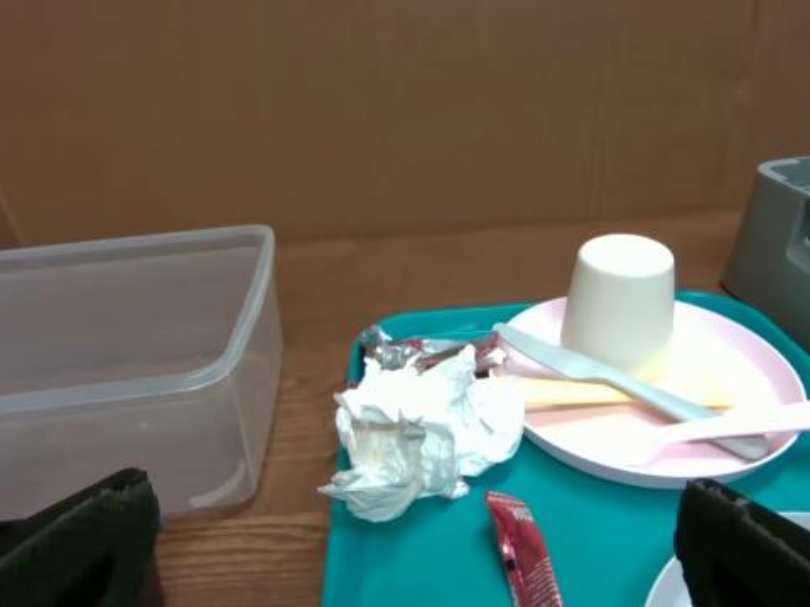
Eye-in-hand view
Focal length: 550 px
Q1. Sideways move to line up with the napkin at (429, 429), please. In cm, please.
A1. right by 0.6 cm

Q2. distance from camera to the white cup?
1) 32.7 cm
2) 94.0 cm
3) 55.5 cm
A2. 1

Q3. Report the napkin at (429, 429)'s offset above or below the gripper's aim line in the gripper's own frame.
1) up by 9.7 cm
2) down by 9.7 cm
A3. 2

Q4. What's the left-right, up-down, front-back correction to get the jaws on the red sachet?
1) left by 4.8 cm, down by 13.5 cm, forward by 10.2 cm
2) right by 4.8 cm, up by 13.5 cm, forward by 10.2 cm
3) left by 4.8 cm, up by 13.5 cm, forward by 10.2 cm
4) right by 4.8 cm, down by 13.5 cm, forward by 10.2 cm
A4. 4

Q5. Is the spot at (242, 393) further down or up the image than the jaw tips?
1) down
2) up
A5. 2

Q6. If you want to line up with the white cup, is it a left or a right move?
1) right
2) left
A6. 1

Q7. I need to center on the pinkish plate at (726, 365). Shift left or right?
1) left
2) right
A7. 2

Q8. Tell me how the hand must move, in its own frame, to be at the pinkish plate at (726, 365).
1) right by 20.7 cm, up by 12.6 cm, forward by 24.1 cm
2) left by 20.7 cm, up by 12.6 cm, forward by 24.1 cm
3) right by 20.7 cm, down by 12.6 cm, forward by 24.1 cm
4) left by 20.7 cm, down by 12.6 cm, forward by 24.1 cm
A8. 3

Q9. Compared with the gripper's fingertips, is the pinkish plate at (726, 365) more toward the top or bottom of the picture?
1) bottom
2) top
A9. 2

